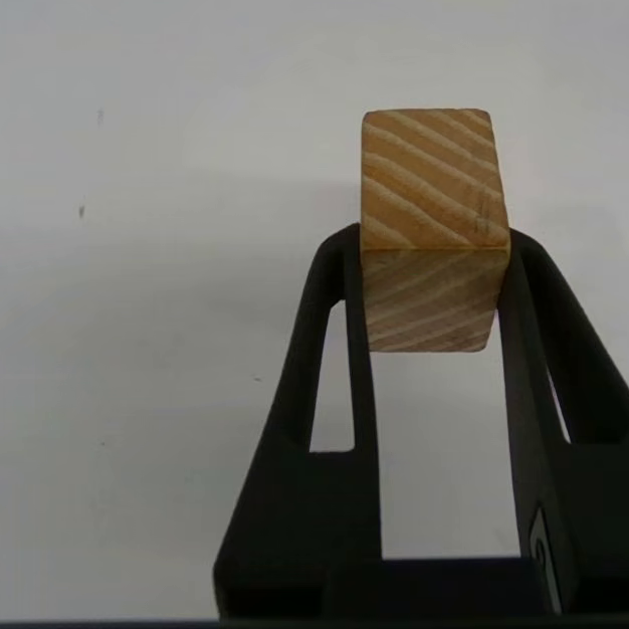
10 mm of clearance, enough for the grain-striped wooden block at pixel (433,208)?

nope

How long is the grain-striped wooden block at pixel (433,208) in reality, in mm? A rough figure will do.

50

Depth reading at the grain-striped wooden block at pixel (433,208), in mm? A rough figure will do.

119

